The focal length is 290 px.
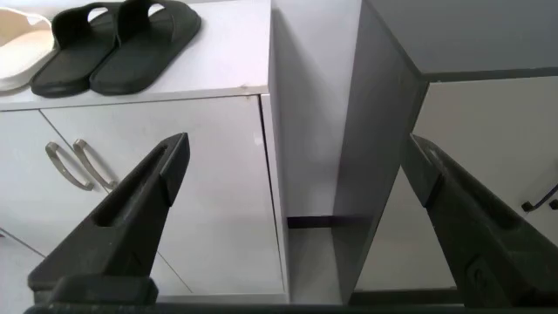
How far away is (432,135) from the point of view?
0.36 metres

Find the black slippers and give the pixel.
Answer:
[118, 44]

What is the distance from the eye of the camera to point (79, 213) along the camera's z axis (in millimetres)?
434

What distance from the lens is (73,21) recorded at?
380 mm
